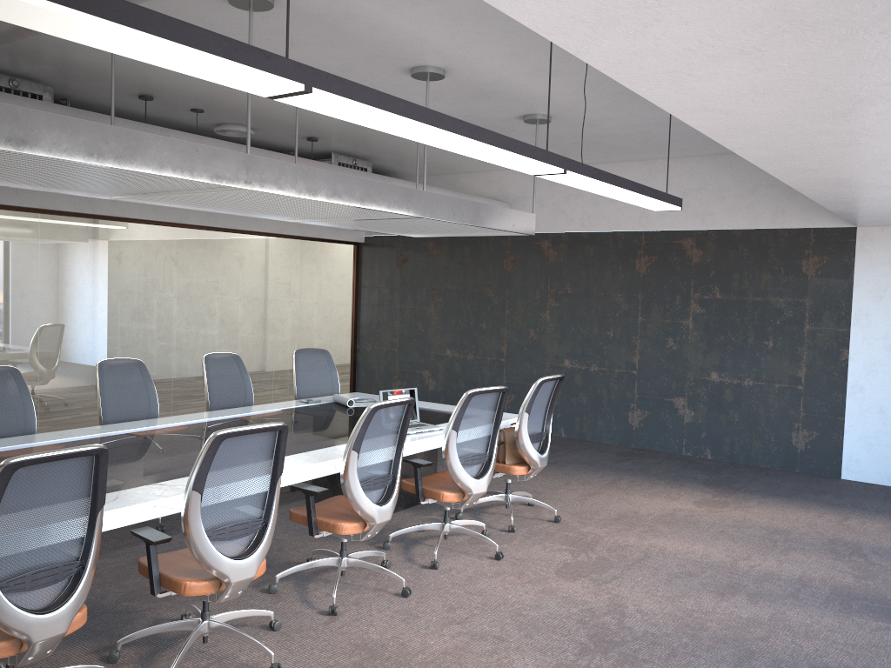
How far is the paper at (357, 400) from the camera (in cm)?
680.5
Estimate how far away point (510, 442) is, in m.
5.955
